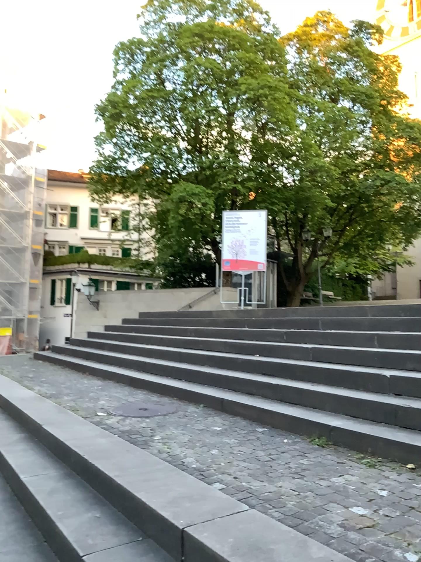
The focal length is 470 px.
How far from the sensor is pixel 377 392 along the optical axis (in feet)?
11.6

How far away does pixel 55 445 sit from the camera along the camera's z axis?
139 inches

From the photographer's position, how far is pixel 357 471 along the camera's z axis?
2.56 metres

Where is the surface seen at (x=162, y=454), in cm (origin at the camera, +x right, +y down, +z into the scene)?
(-30, 112, 291)

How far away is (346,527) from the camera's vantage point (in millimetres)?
1880

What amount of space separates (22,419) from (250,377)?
2.21 meters

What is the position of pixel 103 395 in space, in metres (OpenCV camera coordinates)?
(-1.11, 1.25, 4.87)

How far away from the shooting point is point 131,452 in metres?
2.86

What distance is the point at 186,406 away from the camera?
4.46m

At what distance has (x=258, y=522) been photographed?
189cm

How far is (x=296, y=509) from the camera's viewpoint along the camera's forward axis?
81.0 inches

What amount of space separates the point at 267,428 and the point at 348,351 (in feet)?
4.15

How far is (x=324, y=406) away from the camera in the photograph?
3.58 metres

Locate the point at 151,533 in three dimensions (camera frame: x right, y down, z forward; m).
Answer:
(-0.25, 1.11, 2.01)

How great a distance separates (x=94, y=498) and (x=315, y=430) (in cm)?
160
